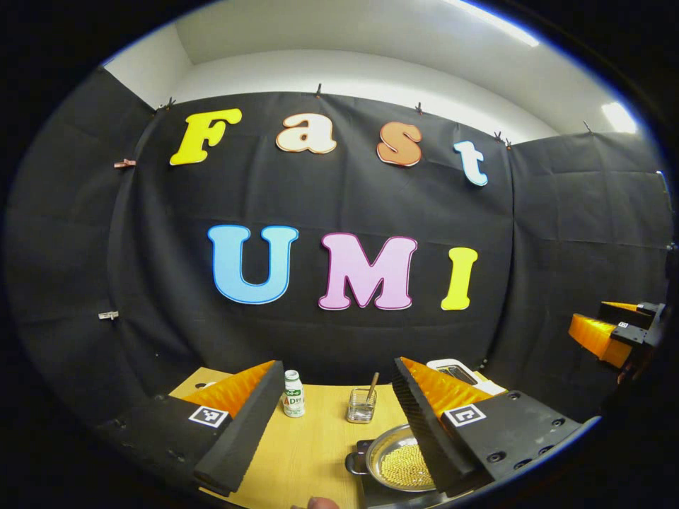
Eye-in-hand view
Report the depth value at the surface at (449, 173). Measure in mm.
Around 827 millimetres
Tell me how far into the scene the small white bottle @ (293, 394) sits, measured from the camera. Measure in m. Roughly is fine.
Around 0.49 metres
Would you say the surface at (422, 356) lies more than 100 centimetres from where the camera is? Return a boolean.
False
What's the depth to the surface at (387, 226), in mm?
Around 783 millimetres
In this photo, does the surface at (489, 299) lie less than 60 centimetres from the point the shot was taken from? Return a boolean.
False
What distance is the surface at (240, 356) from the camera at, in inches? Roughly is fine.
Around 28 inches
